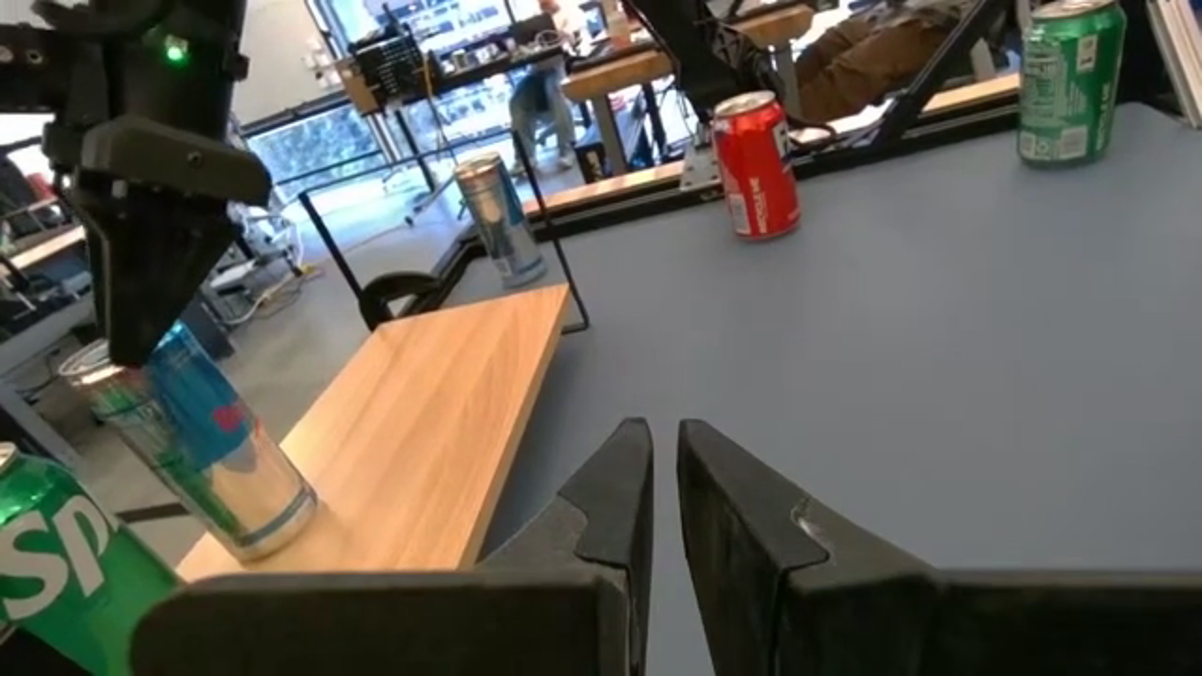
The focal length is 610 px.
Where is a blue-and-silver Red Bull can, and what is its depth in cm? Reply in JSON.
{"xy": [169, 402], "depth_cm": 29.1}
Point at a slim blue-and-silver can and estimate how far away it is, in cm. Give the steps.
Pixel: (481, 175)
Edges: (477, 229), (522, 210)
Size in pixels = √((522 − 477)² + (229 − 210)²) = 49 px
Actual size ≈ 5.2 cm
Depth = focal length × actual size / size in pixels = 610 × 5.2 / 49 = 64.7 cm
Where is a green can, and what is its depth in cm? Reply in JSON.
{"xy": [1075, 85], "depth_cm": 48.3}
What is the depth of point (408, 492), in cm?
34.7
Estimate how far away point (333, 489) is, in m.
0.37
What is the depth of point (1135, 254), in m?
0.40
